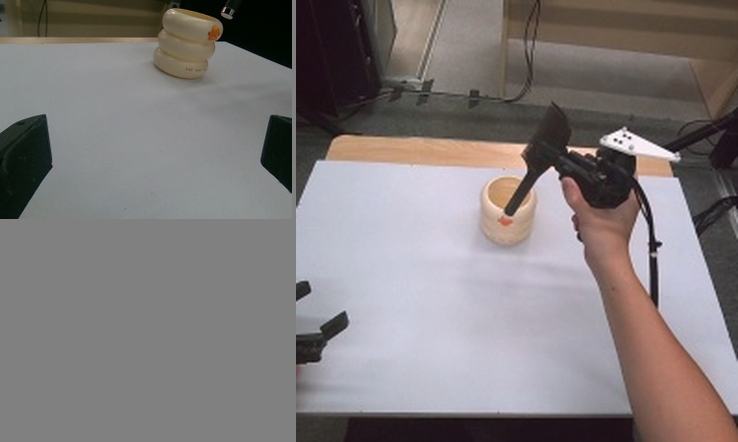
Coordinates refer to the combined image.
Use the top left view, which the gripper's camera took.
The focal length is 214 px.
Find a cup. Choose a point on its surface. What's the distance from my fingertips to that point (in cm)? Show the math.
Where the fingertips would meet: at (152, 130), depth ≈ 11.2 cm
Cup: at (185, 44), depth ≈ 34.0 cm
Ahead = object depth - fingertip depth = 34.0 - 11.2 = 22.8 cm
Right of the fingertips ≈ 7.5 cm
Down from the fingertips ≈ -12.3 cm
Distance = √(ahead² + right² + down²) = √(22.8² + 7.5² + (-12.3)²) = 27.0 cm
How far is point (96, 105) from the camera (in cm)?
25.4
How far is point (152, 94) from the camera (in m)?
0.306
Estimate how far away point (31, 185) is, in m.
0.074
